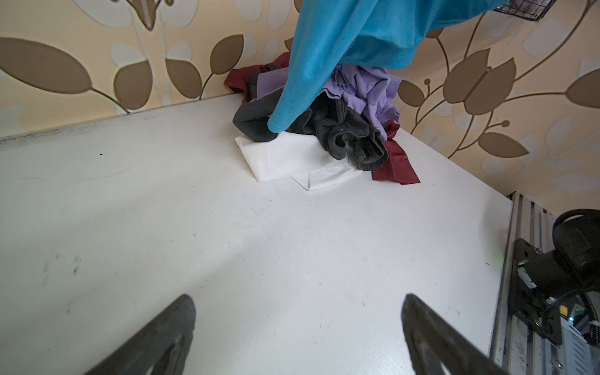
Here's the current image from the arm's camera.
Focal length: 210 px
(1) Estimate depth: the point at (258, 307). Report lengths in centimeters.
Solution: around 26.0 centimeters
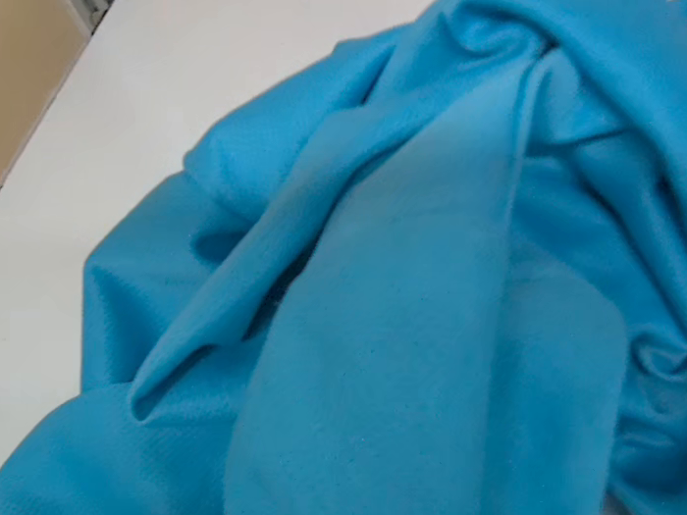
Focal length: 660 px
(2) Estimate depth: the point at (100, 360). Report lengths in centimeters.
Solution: around 18.8 centimeters
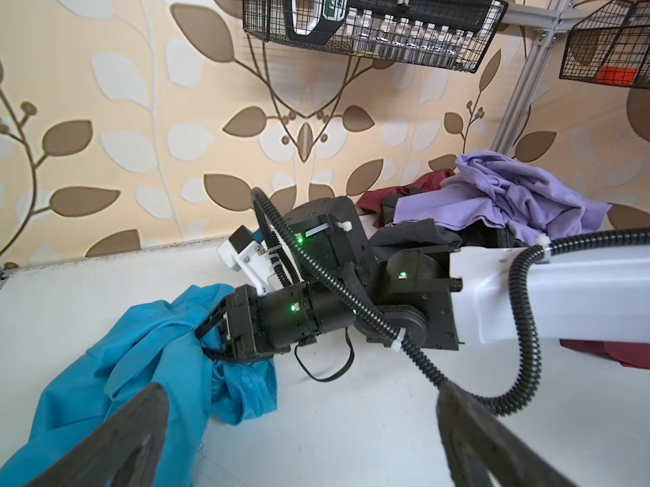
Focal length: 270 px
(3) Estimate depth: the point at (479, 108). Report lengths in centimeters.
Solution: around 73.4 centimeters
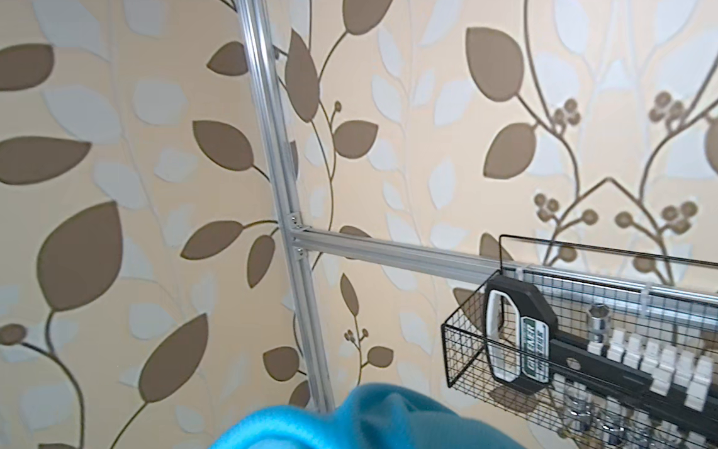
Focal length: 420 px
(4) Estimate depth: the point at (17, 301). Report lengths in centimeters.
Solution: around 63.8 centimeters
